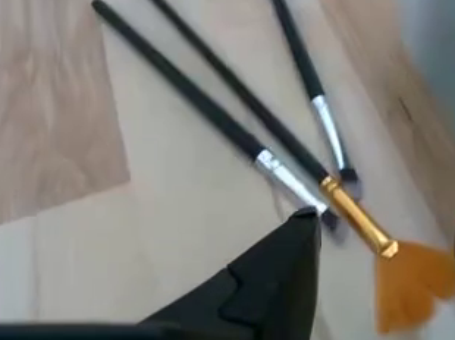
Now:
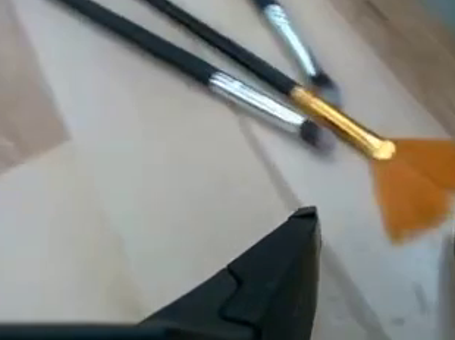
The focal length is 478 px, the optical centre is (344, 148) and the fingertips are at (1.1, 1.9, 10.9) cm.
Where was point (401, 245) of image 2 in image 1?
[387, 335]
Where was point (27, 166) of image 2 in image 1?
[92, 198]
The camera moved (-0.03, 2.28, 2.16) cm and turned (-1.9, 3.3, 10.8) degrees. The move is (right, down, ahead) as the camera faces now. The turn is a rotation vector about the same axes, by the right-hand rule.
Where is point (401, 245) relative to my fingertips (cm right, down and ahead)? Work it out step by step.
Match in image 1: (387, 335)
Lens distortion: small
Without the rotation = (387, 335) rotated by (1.9, -3.3, -10.8) degrees = (391, 308)
Shift in y = 308 - 245 = 63 px
Pixels from centre = 308 - 148 = 160 px
Depth = (focal length · move down - pixels from centre · move ahead) / shift = (478 · 2.28 - 160 · 2.16) / 63 = (1089.84 - 345.6) / 63 = 744.24 / 63 = 11.8 cm
Right of the camera = (x - centre x) · depth / focal length = (401 - 344) · 11.8 / 478 = 1.4 cm
Down from the camera = (y - centre y) · depth / focal length = (245 - 148) · 11.8 / 478 = 2.4 cm
From the fingertips = (right, down, depth) - fingertips = (1.4, 2.4, 11.8) - (1.1, 1.9, 10.9) = (0.3, 0.5, 0.9) cm
Between the fingers? maybe
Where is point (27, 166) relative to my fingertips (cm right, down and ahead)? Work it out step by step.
Match in image 1: (92, 198)
Lens distortion: small
Without the rotation = (92, 198) rotated by (1.9, -3.3, -10.8) degrees = (70, 234)
Shift in y = 234 - 166 = 68 px
Pixels from centre = 234 - 148 = 86 px
Depth = (focal length · move down - pixels from centre · move ahead) / shift = (478 · 2.28 - 86 · 2.16) / 68 = (1089.84 - 185.76) / 68 = 904.08 / 68 = 13.3 cm
Right of the camera = (x - centre x) · depth / focal length = (27 - 344) · 13.3 / 478 = -8.8 cm
Down from the camera = (y - centre y) · depth / focal length = (166 - 148) · 13.3 / 478 = 0.5 cm
From the fingertips = (right, down, depth) - fingertips = (-8.8, 0.5, 13.3) - (1.1, 1.9, 10.9) = (-9.9, -1.4, 2.4) cm
Between the fingers? no
